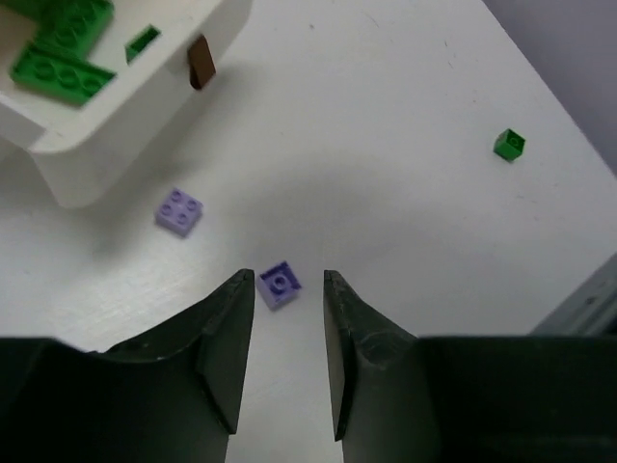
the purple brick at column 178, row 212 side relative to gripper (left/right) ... left
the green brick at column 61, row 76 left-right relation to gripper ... left
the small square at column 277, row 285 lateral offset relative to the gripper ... 1.8 cm to the left
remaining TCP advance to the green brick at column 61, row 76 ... 18.0 cm
